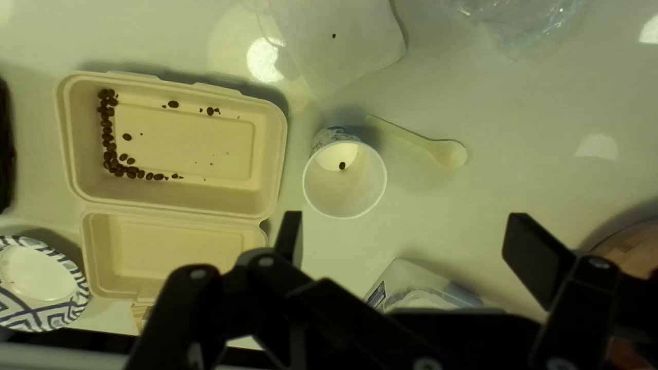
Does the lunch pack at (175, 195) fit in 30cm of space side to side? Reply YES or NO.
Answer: YES
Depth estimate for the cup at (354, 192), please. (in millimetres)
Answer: 441mm
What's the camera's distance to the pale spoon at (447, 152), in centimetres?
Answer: 50.0cm
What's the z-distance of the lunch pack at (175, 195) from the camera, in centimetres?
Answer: 47.3cm
